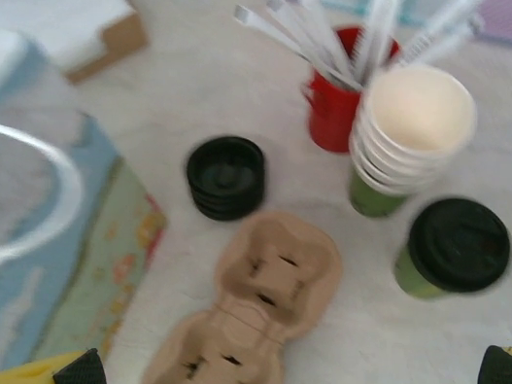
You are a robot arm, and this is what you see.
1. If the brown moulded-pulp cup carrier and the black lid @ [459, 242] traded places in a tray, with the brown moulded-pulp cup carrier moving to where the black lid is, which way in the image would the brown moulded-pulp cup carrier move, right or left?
Right
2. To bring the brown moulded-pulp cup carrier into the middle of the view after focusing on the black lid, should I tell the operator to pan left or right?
Left
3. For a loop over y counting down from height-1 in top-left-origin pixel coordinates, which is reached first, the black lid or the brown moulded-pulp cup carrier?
The brown moulded-pulp cup carrier
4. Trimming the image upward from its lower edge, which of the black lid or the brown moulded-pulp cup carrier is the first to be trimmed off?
The brown moulded-pulp cup carrier
